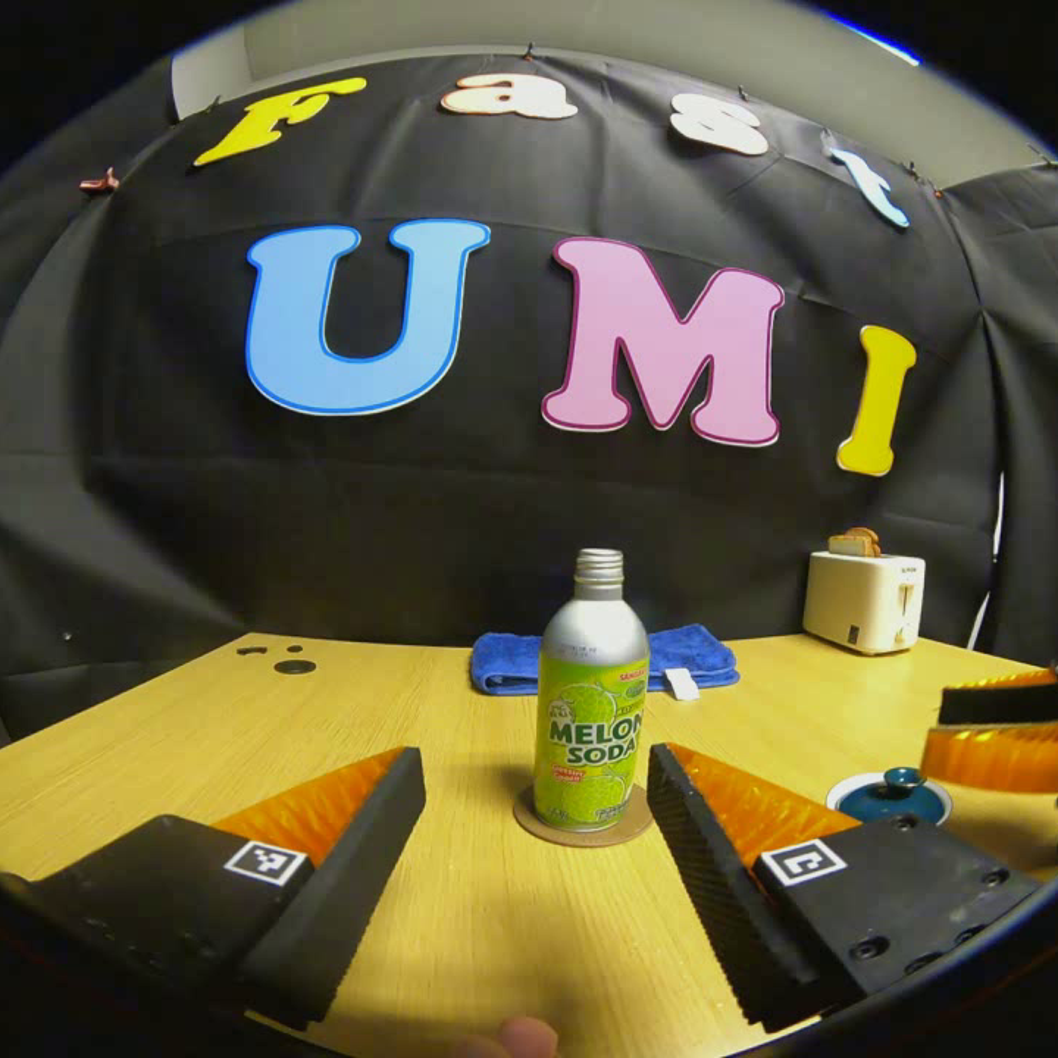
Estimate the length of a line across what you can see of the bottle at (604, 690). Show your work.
True size ≈ 5.7 cm
Opposite edges: (539, 686), (644, 693)
Size in pixels = √((644 − 539)² + (693 − 686)²) = 105 px
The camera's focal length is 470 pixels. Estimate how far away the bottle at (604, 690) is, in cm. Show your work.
Depth = focal length × true size / size in pixels = 470 × 5.7 / 105 = 25.5 cm
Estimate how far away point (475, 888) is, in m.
0.187
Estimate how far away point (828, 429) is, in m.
0.621
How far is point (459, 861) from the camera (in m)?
0.211
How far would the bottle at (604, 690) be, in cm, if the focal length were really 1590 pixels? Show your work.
Depth = focal length × true size / size in pixels = 1590 × 5.7 / 105 = 86.3 cm
